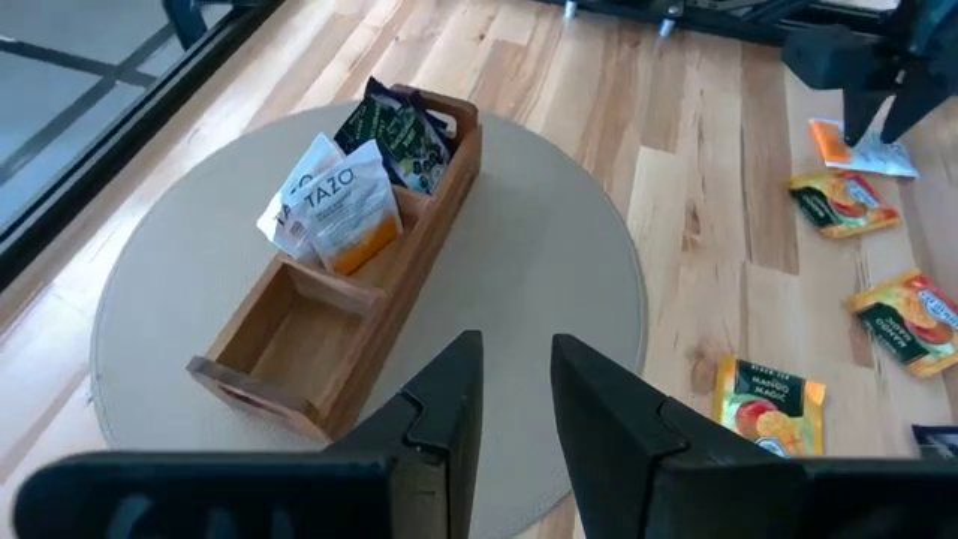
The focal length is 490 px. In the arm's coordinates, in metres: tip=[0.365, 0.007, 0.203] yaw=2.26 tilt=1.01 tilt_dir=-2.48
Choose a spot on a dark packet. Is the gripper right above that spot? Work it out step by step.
Dark packet: pixel (933, 436)
Going straight down, the gripper lands at: (487, 528)
Offset right in the image ≈ 0.274 m
Offset up in the image ≈ 0.050 m
Image right, in the arm's axes = (cos(yaw), sin(yaw)) = (cos(2.26), sin(2.26)) = (-0.636, 0.772)
Image up, in the arm's axes = (-sin(yaw), cos(yaw)) = (-0.772, -0.636)
Move = offset right * image right + offset up * image up = 0.274 * (-0.636, 0.772) + 0.050 * (-0.772, -0.636) = (-0.213, 0.180) m
Target = tip + move = (0.365, 0.007) + (-0.213, 0.180) = (0.152, 0.187) m
Length of the move = sqrt((-0.213)^2 + 0.180^2) = 0.279 m
Lined up (within 0.02 m)? 0.279 >= 0.02, so no
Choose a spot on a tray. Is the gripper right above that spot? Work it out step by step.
Tray: pixel (291, 364)
Going straight down, the gripper lands at: (487, 528)
Offset right in the image ≈ -0.122 m
Offset up in the image ≈ 0.088 m
Image right, in the arm's axes = (cos(yaw), sin(yaw)) = (cos(2.26), sin(2.26)) = (-0.636, 0.772)
Image up, in the arm's axes = (-sin(yaw), cos(yaw)) = (-0.772, -0.636)
Move = offset right * image right + offset up * image up = -0.122 * (-0.636, 0.772) + 0.088 * (-0.772, -0.636) = (0.010, -0.150) m
Target = tip + move = (0.365, 0.007) + (0.010, -0.150) = (0.375, -0.143) m
Length of the move = sqrt(0.010^2 + (-0.150)^2) = 0.150 m
Lined up (within 0.02 m)? 0.150 >= 0.02, so no
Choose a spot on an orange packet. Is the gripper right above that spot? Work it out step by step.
Orange packet: pixel (840, 202)
Going straight down, the gripper lands at: (487, 528)
Offset right in the image ≈ 0.293 m
Offset up in the image ≈ 0.238 m
Image right, in the arm's axes = (cos(yaw), sin(yaw)) = (cos(2.26), sin(2.26)) = (-0.636, 0.772)
Image up, in the arm's axes = (-sin(yaw), cos(yaw)) = (-0.772, -0.636)
Move = offset right * image right + offset up * image up = 0.293 * (-0.636, 0.772) + 0.238 * (-0.772, -0.636) = (-0.370, 0.075) m
Target = tip + move = (0.365, 0.007) + (-0.370, 0.075) = (-0.005, 0.082) m
Length of the move = sqrt((-0.370)^2 + 0.075^2) = 0.378 m
Lined up (within 0.02 m)? 0.378 >= 0.02, so no
